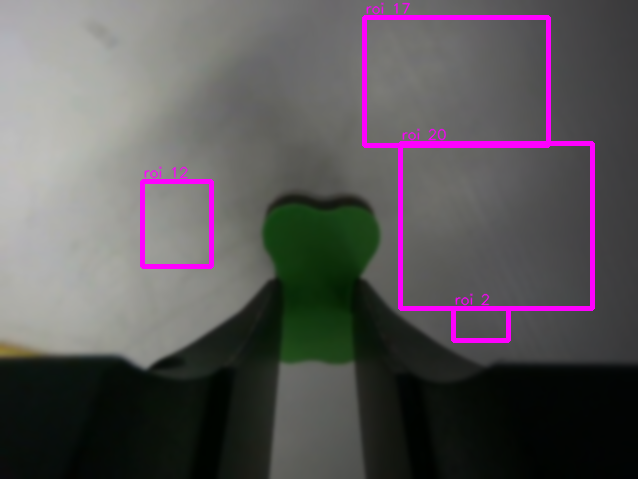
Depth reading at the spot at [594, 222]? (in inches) approximately 6.9 in
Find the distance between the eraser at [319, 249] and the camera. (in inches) approximately 5.6 in
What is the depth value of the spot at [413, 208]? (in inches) approximately 7.1 in
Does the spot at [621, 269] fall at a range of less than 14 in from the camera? yes
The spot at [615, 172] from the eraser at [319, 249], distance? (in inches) approximately 5.3 in
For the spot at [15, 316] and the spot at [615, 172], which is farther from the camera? the spot at [15, 316]
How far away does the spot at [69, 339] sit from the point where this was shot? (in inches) approximately 9.0 in
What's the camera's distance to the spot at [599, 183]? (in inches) approximately 6.7 in
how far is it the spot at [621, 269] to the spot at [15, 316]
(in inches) approximately 12.8 in
